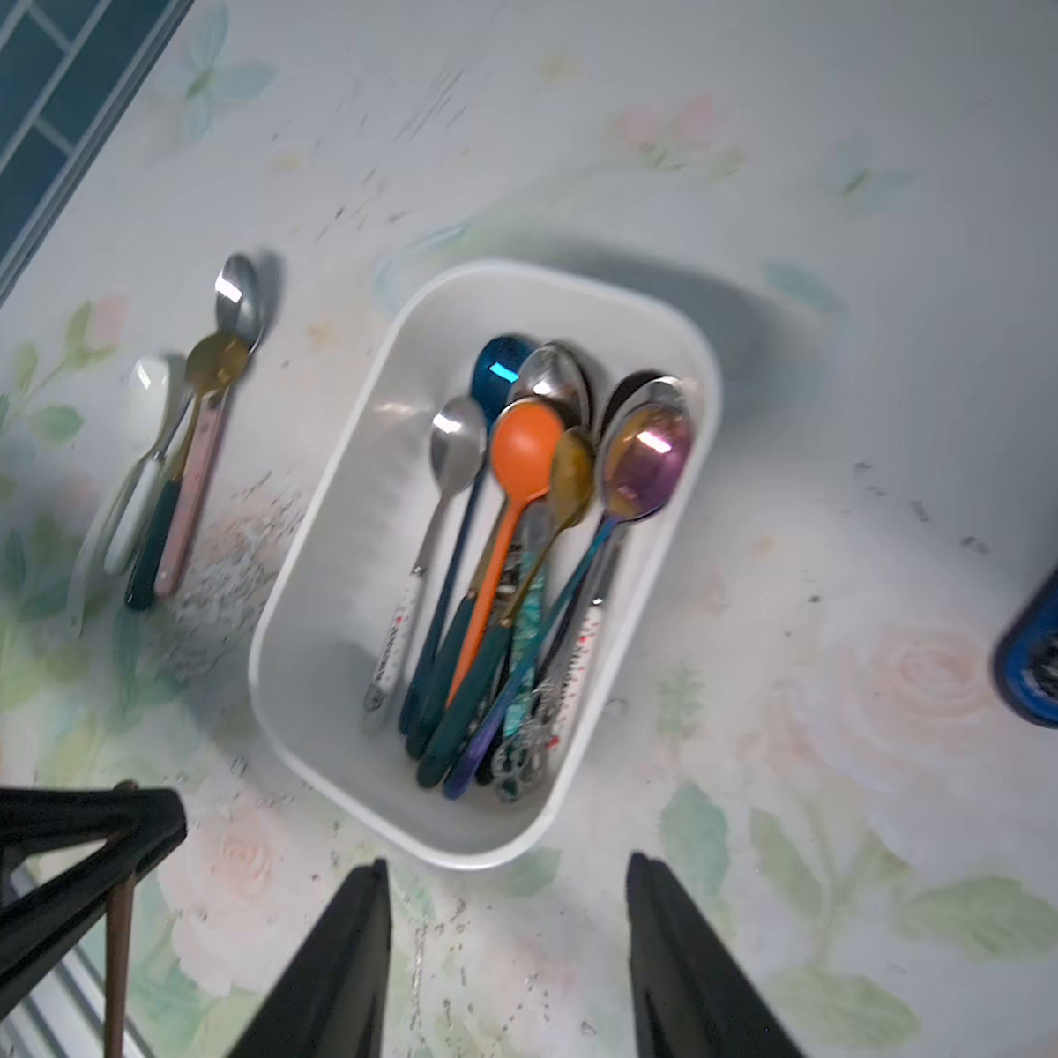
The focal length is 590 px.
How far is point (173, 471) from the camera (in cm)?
40.4
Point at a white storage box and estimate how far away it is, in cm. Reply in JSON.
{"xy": [357, 541], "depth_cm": 33.9}
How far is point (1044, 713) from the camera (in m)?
0.246
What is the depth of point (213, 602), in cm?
38.3
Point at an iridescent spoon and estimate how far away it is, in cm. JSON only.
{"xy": [651, 443], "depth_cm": 28.2}
